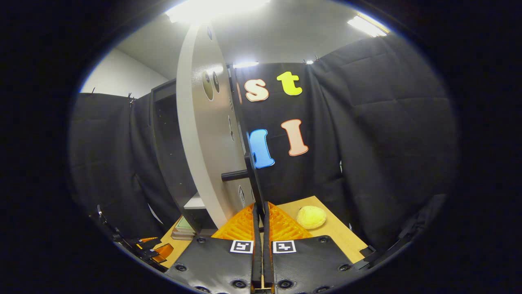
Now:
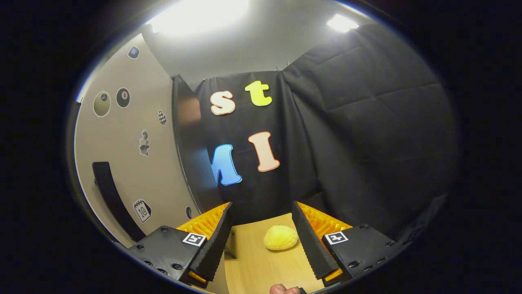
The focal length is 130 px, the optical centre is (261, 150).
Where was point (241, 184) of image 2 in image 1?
[273, 167]
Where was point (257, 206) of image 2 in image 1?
[284, 188]
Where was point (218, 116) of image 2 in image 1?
[253, 103]
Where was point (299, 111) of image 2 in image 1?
[327, 103]
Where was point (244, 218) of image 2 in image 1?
[276, 199]
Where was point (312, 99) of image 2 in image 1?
[340, 94]
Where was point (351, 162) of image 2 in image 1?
[370, 153]
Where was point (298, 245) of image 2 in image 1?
[326, 224]
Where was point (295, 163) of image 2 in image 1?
[321, 150]
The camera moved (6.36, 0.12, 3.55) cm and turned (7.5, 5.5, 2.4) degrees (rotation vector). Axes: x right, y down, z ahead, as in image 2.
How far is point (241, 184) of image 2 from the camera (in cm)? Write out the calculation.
Same point in image 1: (273, 167)
Lens distortion: too large to triangulate
Estimated depth ≈ 38.8 cm
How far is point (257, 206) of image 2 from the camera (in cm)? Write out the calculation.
Same point in image 1: (284, 188)
Lens distortion: too large to triangulate
Estimated depth ≈ 39.8 cm
